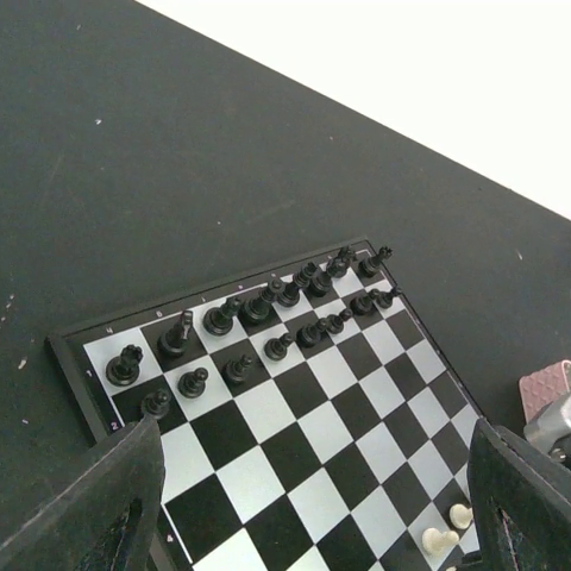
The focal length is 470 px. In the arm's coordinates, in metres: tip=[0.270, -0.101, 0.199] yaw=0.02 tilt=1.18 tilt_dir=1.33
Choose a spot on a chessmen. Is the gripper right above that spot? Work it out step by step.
Chessmen: pixel (221, 318)
Spot straight below the gripper: (113, 556)
Offset right in the image ≈ 0.027 m
Offset up in the image ≈ 0.132 m
Image right, in the arm's axes = (cos(yaw), sin(yaw)) = (cos(0.02), sin(0.02)) = (1.000, 0.020)
Image up, in the arm's axes = (-sin(yaw), cos(yaw)) = (-0.020, 1.000)
Move = offset right * image right + offset up * image up = 0.027 * (1.000, 0.020) + 0.132 * (-0.020, 1.000) = (0.024, 0.133) m
Goal = tip + move = (0.270, -0.101) + (0.024, 0.133) = (0.294, 0.032) m
Length of the move = sqrt(0.024^2 + 0.133^2) = 0.135 m
Lined up (within 0.02 m)? 0.135 >= 0.02, so no
